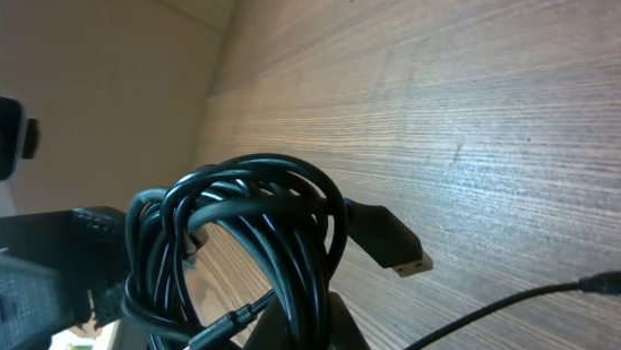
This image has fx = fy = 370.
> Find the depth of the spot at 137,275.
About 4.8 inches.
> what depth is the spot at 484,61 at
Maybe 9.7 inches.
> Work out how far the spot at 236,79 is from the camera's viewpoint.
Maybe 27.7 inches.
